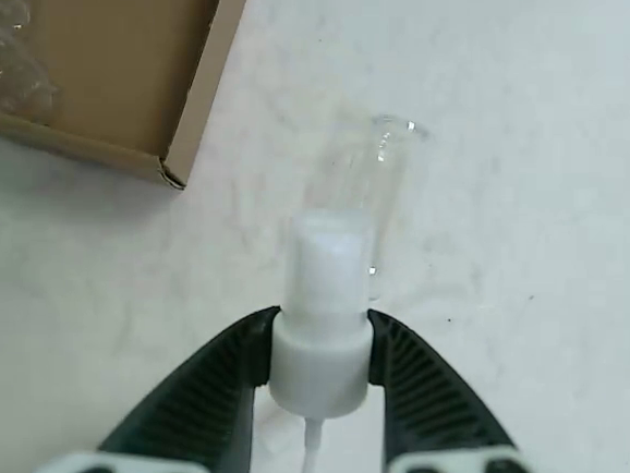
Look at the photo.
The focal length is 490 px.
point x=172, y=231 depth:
28.2 centimeters
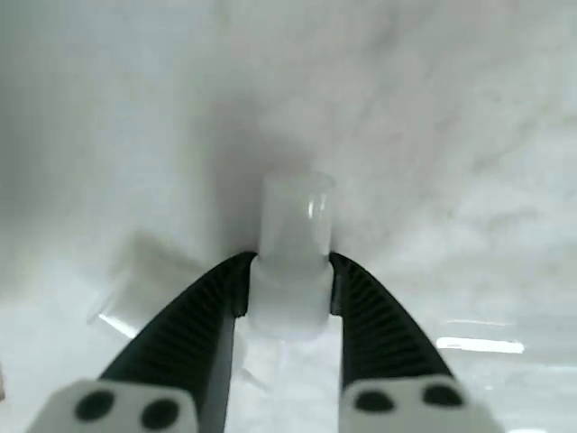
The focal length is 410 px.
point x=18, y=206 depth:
13.6 centimeters
